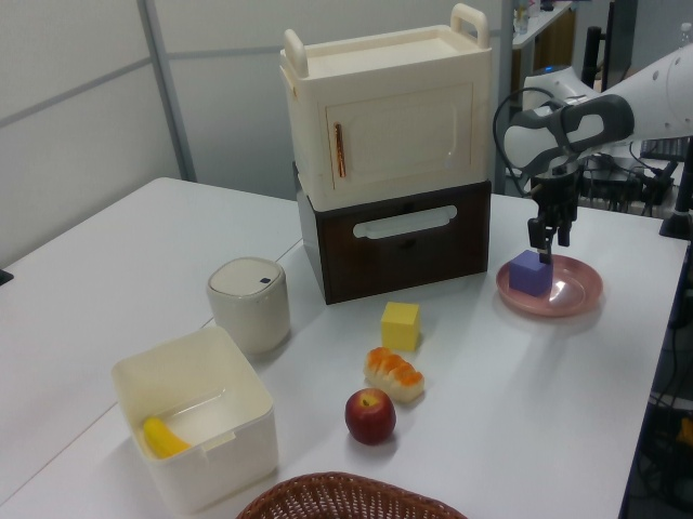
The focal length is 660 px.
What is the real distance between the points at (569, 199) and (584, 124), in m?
0.303
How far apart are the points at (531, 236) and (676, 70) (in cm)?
46.2
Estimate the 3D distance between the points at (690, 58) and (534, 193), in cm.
44.8
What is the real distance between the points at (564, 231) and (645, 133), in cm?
44.0
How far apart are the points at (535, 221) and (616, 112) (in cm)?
35.5
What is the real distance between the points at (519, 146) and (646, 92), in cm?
22.3
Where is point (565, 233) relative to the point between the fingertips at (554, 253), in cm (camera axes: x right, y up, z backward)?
2.2, 3.9, -0.3
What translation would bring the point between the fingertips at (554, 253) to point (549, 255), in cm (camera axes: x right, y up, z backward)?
-2.2, -0.4, 3.9
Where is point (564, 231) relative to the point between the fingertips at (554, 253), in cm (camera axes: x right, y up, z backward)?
2.0, 4.1, -0.3
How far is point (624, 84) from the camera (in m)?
0.840
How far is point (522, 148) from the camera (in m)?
1.001
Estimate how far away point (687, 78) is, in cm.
75.1
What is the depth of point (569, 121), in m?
0.908
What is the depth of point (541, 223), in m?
1.165
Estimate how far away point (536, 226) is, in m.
1.172
